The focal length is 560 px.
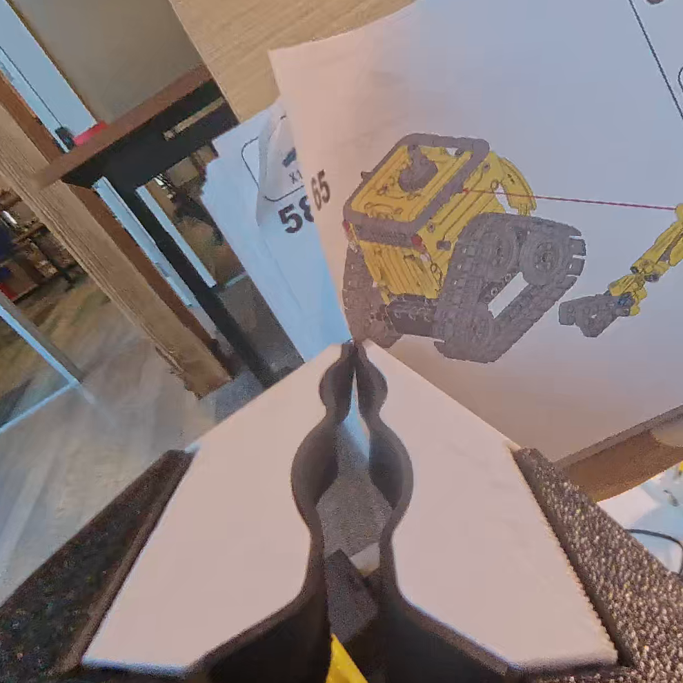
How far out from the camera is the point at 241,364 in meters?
2.593

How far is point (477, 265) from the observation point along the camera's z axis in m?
0.147

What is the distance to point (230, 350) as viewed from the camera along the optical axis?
2.775 meters

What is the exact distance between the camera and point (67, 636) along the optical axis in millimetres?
64

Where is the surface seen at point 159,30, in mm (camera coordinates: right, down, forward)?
(-955, -1608, 3207)

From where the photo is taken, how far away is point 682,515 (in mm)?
290

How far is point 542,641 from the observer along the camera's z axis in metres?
0.062

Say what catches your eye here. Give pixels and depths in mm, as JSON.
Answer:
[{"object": "open instruction booklet", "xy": [599, 143], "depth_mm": 142}]

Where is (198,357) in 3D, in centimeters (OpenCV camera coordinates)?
(-60.7, 8.9, 241.0)

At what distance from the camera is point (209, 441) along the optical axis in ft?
0.323

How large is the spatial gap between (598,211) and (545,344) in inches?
1.39

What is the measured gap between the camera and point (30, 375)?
14.932 ft
